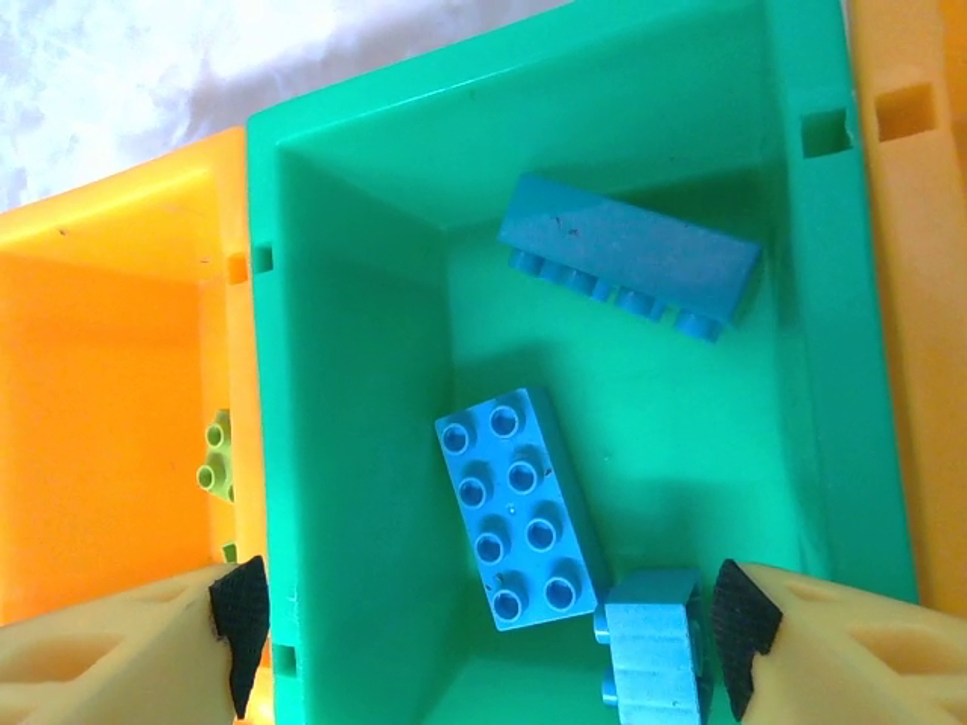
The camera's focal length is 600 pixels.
> If a tool sits on the left side of the paler blue brick at (659, 648) in the camera's view and pushes it sideways, will the paler blue brick at (659, 648) move away from the gripper?
yes
> Printing this photo line by line beginning at the top, would the paler blue brick at (659, 648) start printing later than the blue eight-stud brick at (517, 506)?
yes
